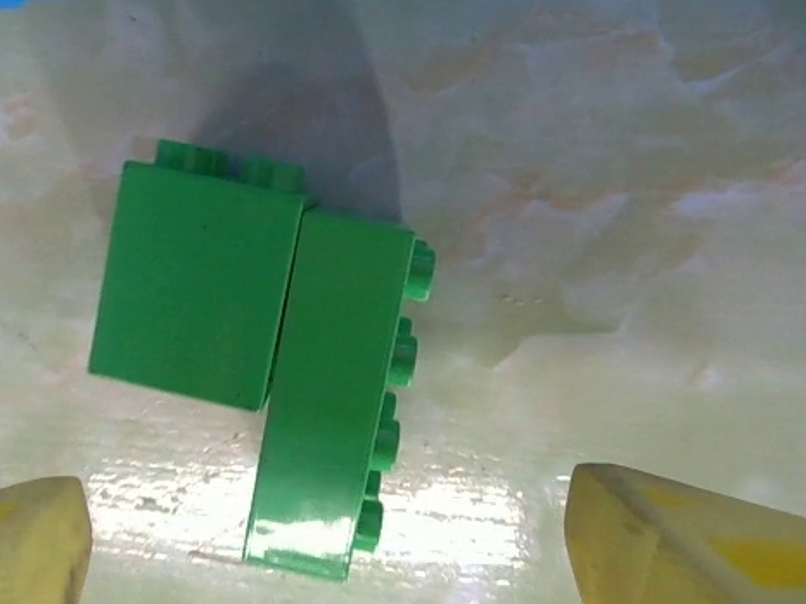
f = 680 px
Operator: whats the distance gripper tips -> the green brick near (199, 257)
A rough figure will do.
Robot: 5 cm.
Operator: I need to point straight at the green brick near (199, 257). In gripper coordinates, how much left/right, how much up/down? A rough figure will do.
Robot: 2 cm left, 2 cm up.
